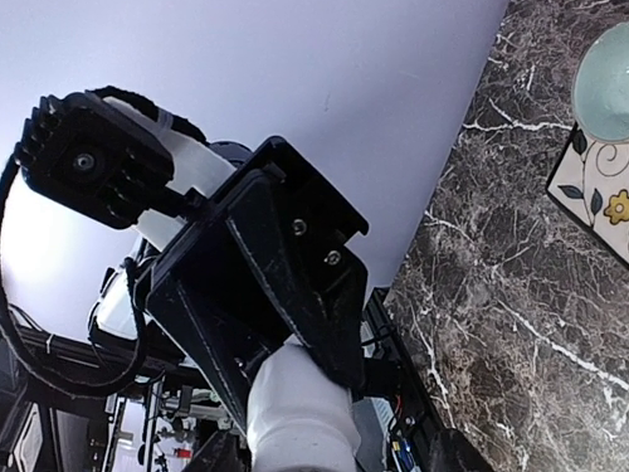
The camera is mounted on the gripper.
Okay, how far behind the surface at x=238, y=324 does the surface at x=541, y=215 sit in cm?
27.4 centimeters.

Next, the distance between the surface at x=483, y=369 and the surface at x=185, y=382. [cm]
61.3 centimeters.

Is the surface at x=415, y=320 farther from the camera than the surface at x=483, y=369, or is it the other way around?
The surface at x=415, y=320.

Which is closer: the surface at x=489, y=159, the surface at x=185, y=382?
The surface at x=489, y=159.

Can you measure the surface at x=541, y=215 to the surface at x=71, y=236 in cm?
74.1 centimeters.

What's the distance between the surface at x=489, y=159 and the surface at x=238, y=324 in cm?
50.6 centimeters.

The surface at x=71, y=236 is how far from the camera in cm?
69.3 centimeters.

